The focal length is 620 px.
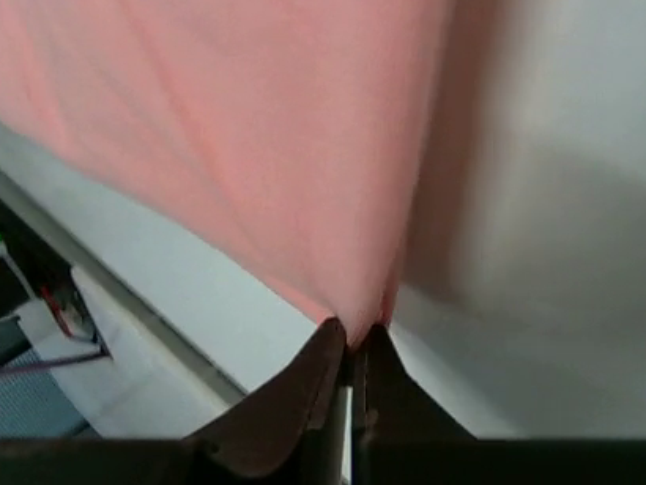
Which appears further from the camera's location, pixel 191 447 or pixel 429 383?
pixel 429 383

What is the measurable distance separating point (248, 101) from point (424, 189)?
0.050 meters

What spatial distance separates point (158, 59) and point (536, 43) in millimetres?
111

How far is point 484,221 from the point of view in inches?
4.56

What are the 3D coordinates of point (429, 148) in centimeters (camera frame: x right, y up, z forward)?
(2.0, 1.8, 11.7)

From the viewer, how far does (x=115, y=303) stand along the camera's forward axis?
0.382 m

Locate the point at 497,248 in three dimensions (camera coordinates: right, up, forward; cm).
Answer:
(3.4, -0.1, 11.7)

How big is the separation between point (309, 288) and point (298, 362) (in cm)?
5.0

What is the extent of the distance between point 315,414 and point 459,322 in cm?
5.8

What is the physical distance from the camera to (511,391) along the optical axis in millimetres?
138

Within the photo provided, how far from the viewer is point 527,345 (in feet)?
0.411

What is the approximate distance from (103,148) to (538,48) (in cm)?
17.3

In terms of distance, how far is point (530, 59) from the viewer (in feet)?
0.299

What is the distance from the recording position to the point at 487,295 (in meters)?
0.127

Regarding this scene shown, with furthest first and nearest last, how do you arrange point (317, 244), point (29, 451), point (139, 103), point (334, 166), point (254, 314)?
point (254, 314) > point (139, 103) > point (317, 244) > point (334, 166) > point (29, 451)

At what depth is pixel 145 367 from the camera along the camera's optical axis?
1.375ft

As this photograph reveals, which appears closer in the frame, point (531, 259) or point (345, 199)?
point (531, 259)

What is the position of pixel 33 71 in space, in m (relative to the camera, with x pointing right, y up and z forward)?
(-0.104, 0.062, 0.235)

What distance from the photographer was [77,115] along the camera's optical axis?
0.227 meters

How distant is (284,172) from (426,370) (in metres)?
0.063

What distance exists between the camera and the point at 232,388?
1.033ft

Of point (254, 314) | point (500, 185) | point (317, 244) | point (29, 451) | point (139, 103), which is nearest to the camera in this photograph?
point (29, 451)
